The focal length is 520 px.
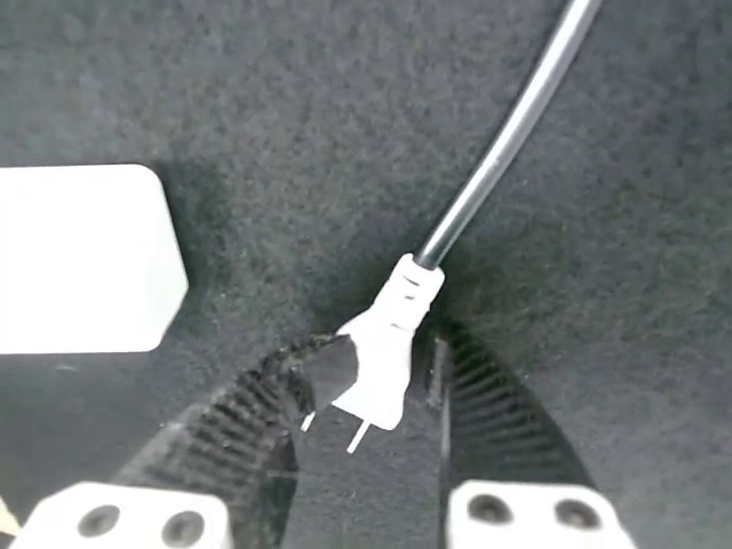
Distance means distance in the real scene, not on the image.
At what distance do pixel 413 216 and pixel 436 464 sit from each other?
7.7 cm

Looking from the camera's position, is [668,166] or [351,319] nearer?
[668,166]

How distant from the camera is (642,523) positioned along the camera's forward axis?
6.15 inches

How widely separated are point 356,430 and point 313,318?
39 mm

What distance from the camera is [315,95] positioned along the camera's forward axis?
84 millimetres

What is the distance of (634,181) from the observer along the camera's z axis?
0.302 feet

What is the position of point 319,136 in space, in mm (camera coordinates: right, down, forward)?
(-7, -22, 88)

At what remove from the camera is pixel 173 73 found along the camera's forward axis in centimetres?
8.2

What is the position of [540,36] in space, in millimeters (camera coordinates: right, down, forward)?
(27, -35, 79)

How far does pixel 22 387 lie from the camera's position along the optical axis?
12.6 cm

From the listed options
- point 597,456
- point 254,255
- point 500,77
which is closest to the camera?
point 500,77

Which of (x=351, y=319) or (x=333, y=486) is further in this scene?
(x=333, y=486)

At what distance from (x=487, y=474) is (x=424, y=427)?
50 millimetres

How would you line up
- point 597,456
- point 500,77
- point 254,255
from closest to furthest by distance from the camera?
point 500,77
point 254,255
point 597,456

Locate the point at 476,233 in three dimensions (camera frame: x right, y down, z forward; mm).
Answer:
(22, -6, 99)

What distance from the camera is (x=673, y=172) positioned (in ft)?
0.30

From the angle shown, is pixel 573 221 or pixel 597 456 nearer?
pixel 573 221

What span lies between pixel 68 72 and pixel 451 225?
0.07m

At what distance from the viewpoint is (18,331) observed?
0.09 metres

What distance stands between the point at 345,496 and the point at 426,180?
101 millimetres

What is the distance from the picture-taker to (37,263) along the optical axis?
8.5 centimetres

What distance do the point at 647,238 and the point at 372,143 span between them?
0.06 metres

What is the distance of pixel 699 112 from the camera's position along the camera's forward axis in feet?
0.28
